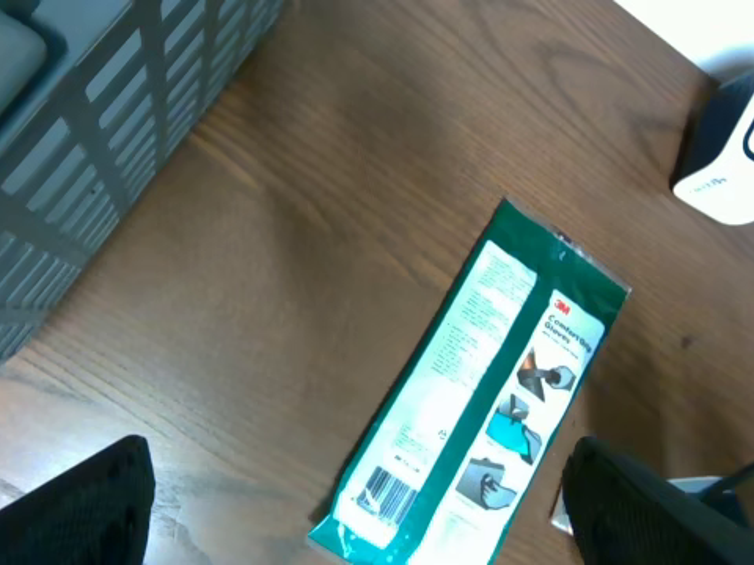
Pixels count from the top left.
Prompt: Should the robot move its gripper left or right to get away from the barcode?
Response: left

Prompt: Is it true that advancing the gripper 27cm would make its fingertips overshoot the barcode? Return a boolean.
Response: true

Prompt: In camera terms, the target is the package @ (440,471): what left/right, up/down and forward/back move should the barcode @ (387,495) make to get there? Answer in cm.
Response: 4.0 right, 1.2 up and 1.3 forward

